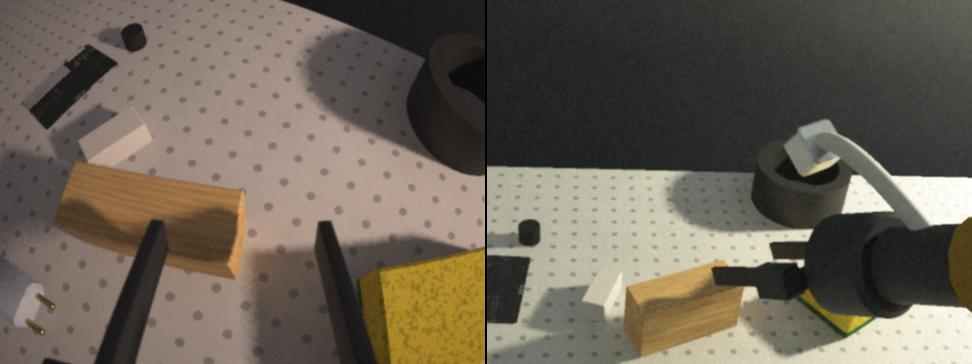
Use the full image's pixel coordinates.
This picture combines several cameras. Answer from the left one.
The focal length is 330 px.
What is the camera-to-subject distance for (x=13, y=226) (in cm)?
20.2

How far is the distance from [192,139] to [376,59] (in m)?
0.17

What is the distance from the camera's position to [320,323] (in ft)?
0.56

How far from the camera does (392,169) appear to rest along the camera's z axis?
208 millimetres

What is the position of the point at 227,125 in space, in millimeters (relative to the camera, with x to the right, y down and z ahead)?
(-11, -40, 229)

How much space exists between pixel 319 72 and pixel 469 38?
0.13m

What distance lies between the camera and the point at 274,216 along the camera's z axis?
7.88 inches

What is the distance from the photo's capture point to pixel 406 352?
0.13m

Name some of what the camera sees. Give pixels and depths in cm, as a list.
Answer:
- block (146, 198): 15.4 cm
- sponge (449, 310): 13.4 cm
- plug (16, 296): 16.2 cm
- cap (134, 37): 25.2 cm
- card (68, 85): 25.4 cm

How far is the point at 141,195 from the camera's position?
15.5cm

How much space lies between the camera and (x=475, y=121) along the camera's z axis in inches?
6.50

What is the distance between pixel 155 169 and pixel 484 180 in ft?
0.78

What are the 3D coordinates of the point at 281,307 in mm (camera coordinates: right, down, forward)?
(21, 72, 177)

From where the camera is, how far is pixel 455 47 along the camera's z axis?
0.19m
